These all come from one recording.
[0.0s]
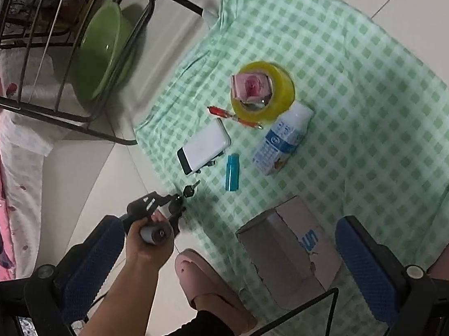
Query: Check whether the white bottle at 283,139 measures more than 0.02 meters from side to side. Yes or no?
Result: Yes
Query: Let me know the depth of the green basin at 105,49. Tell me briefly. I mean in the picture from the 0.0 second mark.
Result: About 0.788 meters from the camera.
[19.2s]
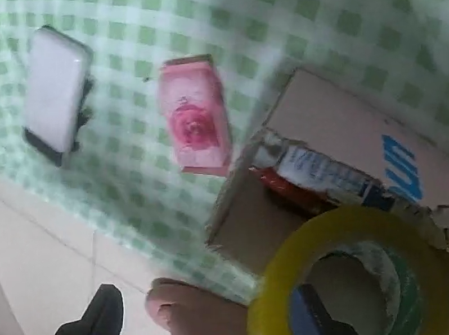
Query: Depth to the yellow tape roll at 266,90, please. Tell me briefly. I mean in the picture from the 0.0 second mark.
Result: It's about 0.418 meters away.
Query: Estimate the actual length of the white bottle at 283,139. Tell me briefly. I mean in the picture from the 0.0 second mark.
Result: Roughly 0.129 meters.
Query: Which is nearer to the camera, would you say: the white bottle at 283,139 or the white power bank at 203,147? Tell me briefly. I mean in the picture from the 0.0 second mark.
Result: The white bottle is the nearer one.
